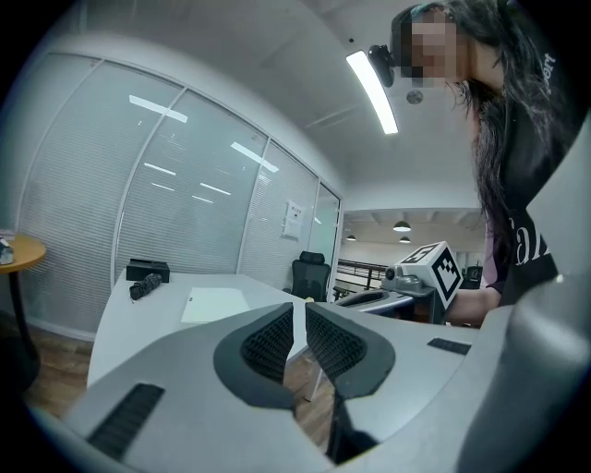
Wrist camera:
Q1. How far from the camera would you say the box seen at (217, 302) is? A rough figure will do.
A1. about 19in

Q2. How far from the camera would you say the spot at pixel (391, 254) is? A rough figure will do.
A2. about 159in

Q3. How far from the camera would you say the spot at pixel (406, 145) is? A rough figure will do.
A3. about 79in

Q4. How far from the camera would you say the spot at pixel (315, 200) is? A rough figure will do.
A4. about 86in

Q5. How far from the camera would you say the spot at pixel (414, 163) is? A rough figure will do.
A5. about 82in

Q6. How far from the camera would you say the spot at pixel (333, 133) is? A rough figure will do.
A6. about 92in

